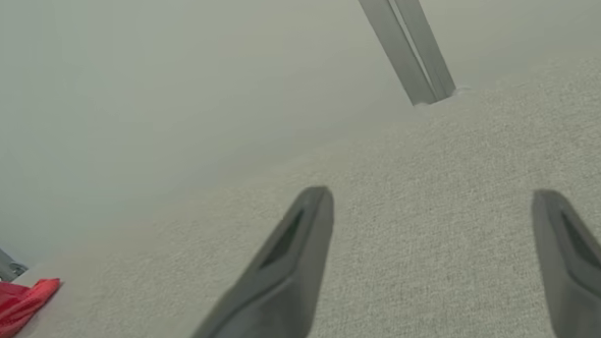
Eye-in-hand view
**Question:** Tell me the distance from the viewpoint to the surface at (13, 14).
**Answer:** 34.3 inches

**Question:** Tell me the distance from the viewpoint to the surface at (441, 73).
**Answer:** 29.0 inches

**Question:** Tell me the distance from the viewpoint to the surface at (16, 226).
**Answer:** 45.9 inches

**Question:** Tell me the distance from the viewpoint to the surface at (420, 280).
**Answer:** 10.5 inches

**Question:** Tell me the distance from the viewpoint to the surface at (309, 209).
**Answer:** 4.0 inches

